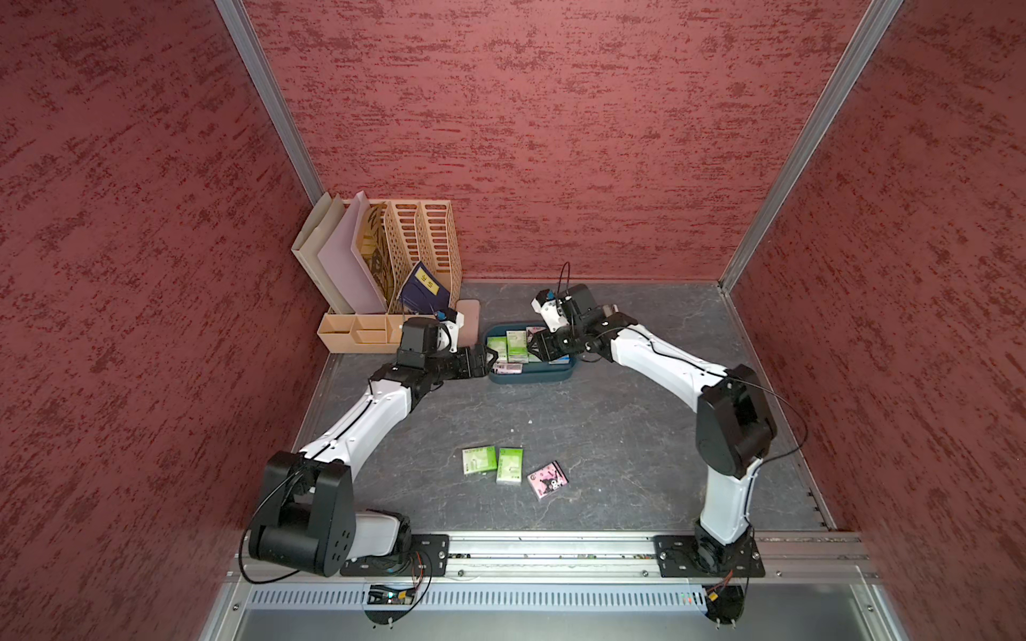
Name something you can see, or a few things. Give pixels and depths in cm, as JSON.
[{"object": "pink tissue pack bottom", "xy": [552, 476], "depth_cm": 82.8}, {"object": "beige folder", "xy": [313, 236], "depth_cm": 90.6}, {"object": "lilac folder", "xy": [337, 255], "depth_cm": 92.0}, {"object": "gold patterned book", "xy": [372, 248], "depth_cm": 101.8}, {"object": "dark blue booklet", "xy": [421, 290], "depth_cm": 106.8}, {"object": "aluminium front rail", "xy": [816, 554], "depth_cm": 77.5}]
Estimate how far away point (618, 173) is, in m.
0.979
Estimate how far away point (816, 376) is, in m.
0.904
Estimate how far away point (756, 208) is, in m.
1.058
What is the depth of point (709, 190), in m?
1.026
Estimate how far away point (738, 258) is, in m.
1.172
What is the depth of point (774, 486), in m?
0.847
